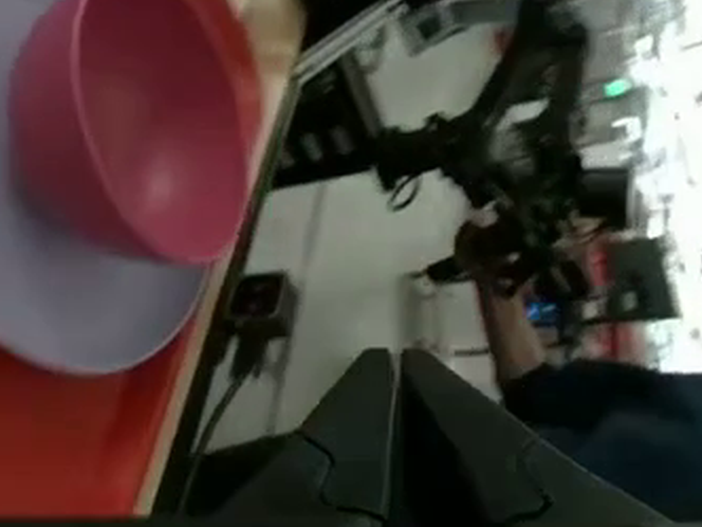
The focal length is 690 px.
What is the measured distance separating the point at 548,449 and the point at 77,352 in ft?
1.03

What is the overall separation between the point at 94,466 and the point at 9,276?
115 mm

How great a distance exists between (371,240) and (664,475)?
2985 mm

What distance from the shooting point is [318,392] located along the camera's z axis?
2679mm

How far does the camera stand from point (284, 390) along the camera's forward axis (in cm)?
242.5

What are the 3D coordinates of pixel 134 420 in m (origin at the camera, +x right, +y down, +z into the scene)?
(-0.126, 0.091, 0.395)

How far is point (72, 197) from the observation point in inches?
11.82

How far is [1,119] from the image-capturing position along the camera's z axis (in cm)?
33.8

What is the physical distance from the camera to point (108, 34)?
0.36 meters

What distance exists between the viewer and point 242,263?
0.57 meters

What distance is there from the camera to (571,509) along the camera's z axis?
6.0 cm

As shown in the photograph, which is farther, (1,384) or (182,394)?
(182,394)

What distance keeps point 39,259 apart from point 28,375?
5.9 centimetres

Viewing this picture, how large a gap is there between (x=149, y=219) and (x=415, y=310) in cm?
386.1

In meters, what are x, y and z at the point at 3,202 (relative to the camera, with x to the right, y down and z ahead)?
(-0.171, -0.030, 0.333)

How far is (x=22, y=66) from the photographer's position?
11.70 inches

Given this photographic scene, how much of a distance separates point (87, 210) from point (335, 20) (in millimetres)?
563

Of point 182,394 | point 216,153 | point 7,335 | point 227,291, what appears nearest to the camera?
point 7,335

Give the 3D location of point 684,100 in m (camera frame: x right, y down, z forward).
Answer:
(2.156, -1.054, 4.450)

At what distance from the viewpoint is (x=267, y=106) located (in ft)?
2.18

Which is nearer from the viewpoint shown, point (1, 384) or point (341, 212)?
point (1, 384)

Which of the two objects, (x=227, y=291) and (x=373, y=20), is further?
(x=373, y=20)

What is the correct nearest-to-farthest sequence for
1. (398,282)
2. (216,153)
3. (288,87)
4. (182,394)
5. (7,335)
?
(7,335) → (216,153) → (182,394) → (288,87) → (398,282)
